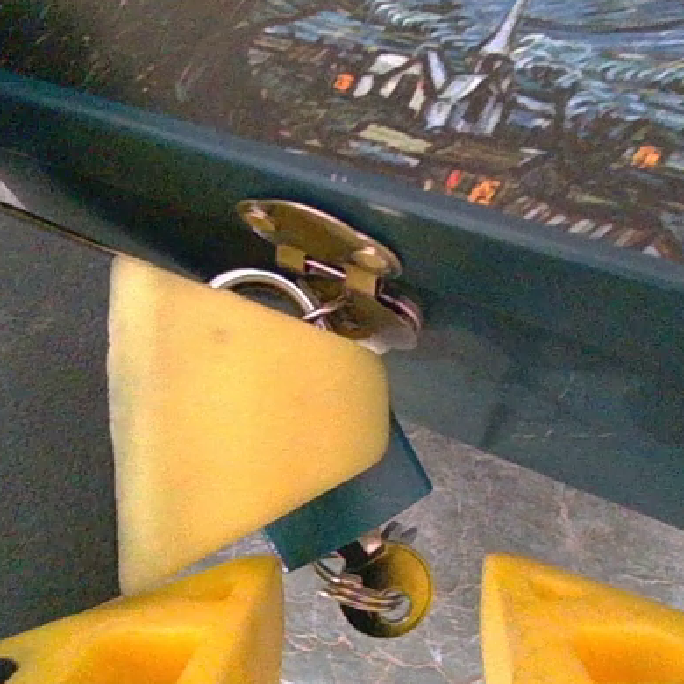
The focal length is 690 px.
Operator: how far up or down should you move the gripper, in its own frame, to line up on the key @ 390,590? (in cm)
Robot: 1.8cm down.
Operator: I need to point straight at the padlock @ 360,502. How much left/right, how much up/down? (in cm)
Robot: 0.4cm to the left / 0.1cm up.
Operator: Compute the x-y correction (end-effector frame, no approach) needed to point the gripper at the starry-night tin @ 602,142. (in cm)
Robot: 2.7cm to the right / 5.6cm up.
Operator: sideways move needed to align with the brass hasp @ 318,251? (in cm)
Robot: 1.0cm to the left.
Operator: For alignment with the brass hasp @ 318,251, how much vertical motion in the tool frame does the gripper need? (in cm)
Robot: 3.8cm up.
